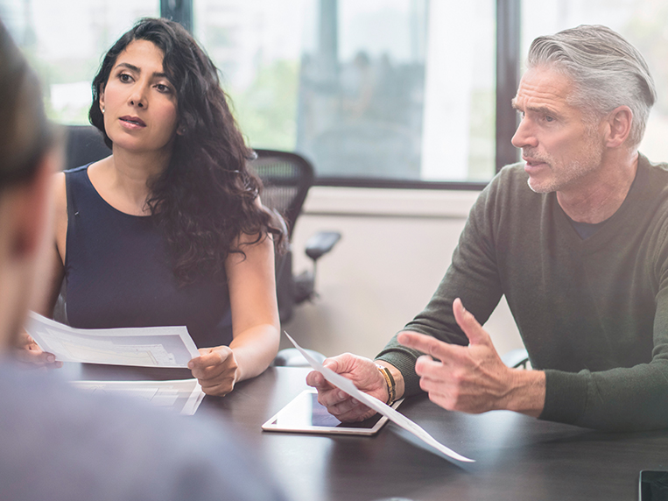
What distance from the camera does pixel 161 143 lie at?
145 centimetres

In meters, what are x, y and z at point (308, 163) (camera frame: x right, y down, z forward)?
(-0.09, -0.32, 2.36)

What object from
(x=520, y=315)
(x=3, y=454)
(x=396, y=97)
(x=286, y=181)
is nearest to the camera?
(x=3, y=454)

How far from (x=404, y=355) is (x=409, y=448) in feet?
1.04

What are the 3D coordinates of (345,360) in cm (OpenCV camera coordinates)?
(2, 18, 106)

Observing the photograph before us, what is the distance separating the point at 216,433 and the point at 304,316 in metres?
3.04

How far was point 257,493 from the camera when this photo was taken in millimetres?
269

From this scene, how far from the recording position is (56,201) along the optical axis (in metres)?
1.46

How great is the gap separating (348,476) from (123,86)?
1.02 metres

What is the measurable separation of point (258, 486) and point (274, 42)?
3.27m

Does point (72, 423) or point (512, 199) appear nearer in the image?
point (72, 423)

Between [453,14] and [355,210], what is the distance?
107 centimetres

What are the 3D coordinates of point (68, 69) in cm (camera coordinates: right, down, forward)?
(-130, -89, 319)

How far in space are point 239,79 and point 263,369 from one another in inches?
96.4

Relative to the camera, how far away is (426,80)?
3.25 m

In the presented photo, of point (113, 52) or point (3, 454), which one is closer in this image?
point (3, 454)

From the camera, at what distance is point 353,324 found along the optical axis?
10.7 ft

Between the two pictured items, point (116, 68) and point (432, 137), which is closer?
point (116, 68)

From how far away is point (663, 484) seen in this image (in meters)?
0.74

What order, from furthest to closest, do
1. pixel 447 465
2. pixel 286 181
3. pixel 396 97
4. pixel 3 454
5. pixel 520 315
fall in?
pixel 396 97, pixel 286 181, pixel 520 315, pixel 447 465, pixel 3 454

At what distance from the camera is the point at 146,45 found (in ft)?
4.76

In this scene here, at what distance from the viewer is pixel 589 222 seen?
52.3 inches

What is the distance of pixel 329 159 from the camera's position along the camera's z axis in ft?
11.1
